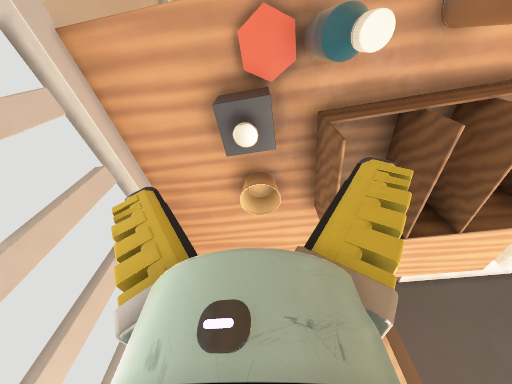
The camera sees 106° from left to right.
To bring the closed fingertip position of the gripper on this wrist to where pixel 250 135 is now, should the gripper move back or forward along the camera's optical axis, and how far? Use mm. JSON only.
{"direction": "forward", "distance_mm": 172}

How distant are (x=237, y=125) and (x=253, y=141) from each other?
1.32 inches

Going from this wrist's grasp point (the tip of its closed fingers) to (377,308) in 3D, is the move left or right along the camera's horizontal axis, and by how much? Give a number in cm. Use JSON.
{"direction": "right", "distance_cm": 2.9}

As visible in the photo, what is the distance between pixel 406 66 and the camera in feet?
1.03

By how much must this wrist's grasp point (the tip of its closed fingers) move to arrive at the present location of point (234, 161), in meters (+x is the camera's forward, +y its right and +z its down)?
(0.301, -0.047, -0.067)

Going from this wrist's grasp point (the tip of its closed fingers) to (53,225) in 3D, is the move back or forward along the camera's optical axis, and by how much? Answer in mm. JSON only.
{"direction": "forward", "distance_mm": 125}

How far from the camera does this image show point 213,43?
293 mm

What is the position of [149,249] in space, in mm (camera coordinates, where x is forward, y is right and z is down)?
(73, -41, 22)

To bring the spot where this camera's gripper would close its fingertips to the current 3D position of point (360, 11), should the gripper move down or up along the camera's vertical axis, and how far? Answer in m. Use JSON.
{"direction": "up", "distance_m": 0.168}

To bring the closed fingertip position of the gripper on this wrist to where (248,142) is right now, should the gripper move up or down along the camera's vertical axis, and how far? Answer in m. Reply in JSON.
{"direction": "up", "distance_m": 0.077}

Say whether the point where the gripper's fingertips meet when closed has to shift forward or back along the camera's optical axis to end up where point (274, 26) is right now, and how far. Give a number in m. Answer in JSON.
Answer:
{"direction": "forward", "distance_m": 0.151}

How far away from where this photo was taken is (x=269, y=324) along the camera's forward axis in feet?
0.11

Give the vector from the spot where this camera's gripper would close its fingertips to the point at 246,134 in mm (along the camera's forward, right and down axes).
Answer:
(171, -14, -87)

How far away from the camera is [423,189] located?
31.9 centimetres

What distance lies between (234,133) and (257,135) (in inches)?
1.37

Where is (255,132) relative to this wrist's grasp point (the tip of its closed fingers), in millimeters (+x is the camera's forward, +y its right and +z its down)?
(169, -1, -90)

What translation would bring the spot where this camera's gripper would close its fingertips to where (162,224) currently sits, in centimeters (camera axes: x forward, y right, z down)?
(-3.4, -4.1, 1.4)

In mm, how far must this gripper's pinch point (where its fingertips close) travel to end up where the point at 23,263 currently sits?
282

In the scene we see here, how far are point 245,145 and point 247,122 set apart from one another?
0.115ft

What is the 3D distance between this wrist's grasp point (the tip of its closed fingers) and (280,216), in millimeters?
418
